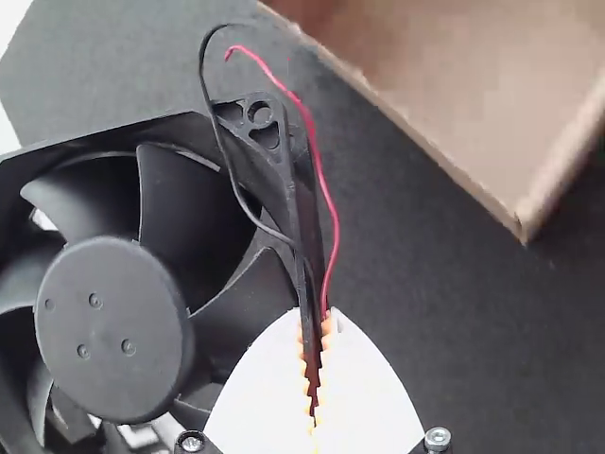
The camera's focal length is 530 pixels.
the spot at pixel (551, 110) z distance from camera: 24.3 cm.
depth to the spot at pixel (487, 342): 25.1 cm.
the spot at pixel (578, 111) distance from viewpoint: 23.7 cm.
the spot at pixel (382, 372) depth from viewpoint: 12.5 cm.
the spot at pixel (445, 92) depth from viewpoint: 26.9 cm.
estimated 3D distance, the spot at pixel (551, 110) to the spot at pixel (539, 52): 3.5 cm.
